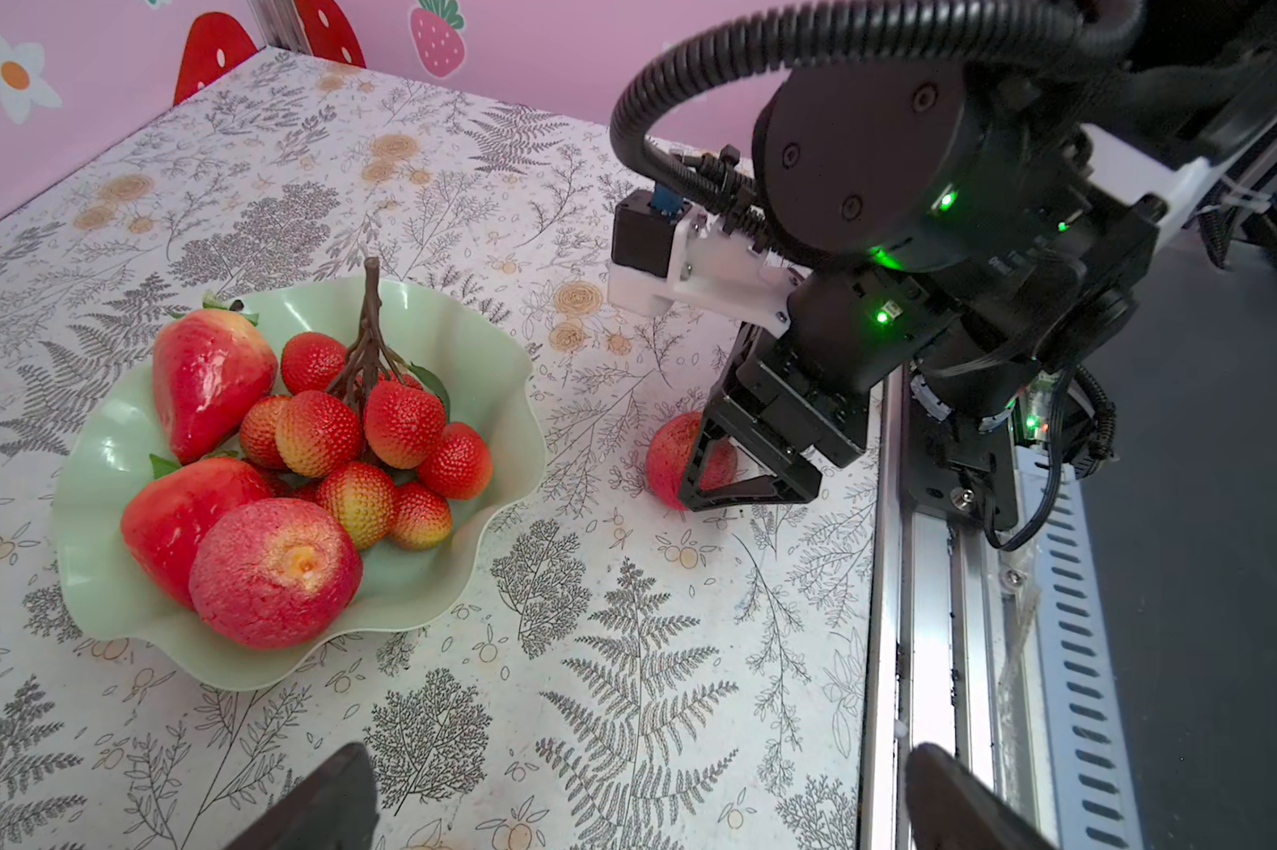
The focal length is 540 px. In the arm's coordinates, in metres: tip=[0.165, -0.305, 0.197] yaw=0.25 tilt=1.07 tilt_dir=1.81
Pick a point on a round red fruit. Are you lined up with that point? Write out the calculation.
Round red fruit: pixel (320, 425)
Where the gripper would land if lowered vertically: (634, 826)
Gap right in the image ~ -0.149 m
Gap up in the image ~ 0.147 m
Image right, in the arm's axes = (cos(yaw), sin(yaw)) = (cos(0.25), sin(0.25)) = (0.969, 0.247)
Image up, in the arm's axes = (-sin(yaw), cos(yaw)) = (-0.247, 0.969)
Move = gap right * image right + gap up * image up = -0.149 * (0.969, 0.247) + 0.147 * (-0.247, 0.969) = (-0.181, 0.106) m
Target = tip + move = (0.165, -0.305) + (-0.181, 0.106) = (-0.016, -0.199) m
Length of the move = sqrt((-0.181)**2 + 0.106**2) = 0.210 m
Lined up (within 0.02 m)? 0.210 >= 0.02, so no
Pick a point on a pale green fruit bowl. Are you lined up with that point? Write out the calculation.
Pale green fruit bowl: pixel (438, 334)
Where the gripper would land if lowered vertically: (634, 826)
Gap right in the image ~ -0.118 m
Gap up in the image ~ 0.231 m
Image right, in the arm's axes = (cos(yaw), sin(yaw)) = (cos(0.25), sin(0.25)) = (0.969, 0.247)
Image up, in the arm's axes = (-sin(yaw), cos(yaw)) = (-0.247, 0.969)
Move = gap right * image right + gap up * image up = -0.118 * (0.969, 0.247) + 0.231 * (-0.247, 0.969) = (-0.171, 0.195) m
Target = tip + move = (0.165, -0.305) + (-0.171, 0.195) = (-0.006, -0.110) m
Length of the move = sqrt((-0.171)**2 + 0.195**2) = 0.259 m
Lined up (within 0.02 m)? 0.259 >= 0.02, so no
